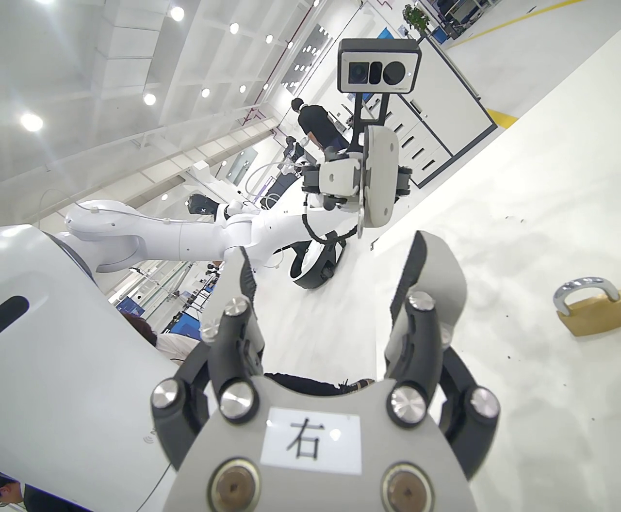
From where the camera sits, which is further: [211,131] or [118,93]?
[211,131]

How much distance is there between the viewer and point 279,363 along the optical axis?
7.732ft

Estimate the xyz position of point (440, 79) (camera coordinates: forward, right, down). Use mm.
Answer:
(1614, 899, -1197)

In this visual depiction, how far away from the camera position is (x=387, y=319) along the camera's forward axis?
37.3 cm

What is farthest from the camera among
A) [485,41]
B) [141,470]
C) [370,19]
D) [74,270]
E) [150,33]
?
[370,19]

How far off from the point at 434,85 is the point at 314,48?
16.319 feet

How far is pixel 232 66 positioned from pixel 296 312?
524.2cm

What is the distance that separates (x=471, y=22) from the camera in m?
4.306

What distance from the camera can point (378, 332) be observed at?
1.217ft

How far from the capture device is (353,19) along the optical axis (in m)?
4.824

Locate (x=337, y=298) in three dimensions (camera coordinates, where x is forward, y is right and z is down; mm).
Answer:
(2187, 217, 512)

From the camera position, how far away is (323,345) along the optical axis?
6.213 ft

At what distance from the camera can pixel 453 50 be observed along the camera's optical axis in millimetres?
4452

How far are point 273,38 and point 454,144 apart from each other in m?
5.373

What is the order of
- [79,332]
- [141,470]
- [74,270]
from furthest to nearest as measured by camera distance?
[74,270], [79,332], [141,470]

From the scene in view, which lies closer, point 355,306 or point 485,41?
point 355,306

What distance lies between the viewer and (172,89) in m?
3.914

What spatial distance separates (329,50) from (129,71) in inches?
160.03

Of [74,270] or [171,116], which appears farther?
[171,116]

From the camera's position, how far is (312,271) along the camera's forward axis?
2.581 metres

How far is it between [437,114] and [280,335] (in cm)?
277.0

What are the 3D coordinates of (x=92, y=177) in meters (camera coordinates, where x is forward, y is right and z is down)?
(3.601, -3.789, -1.139)

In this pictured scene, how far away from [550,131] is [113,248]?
0.791m
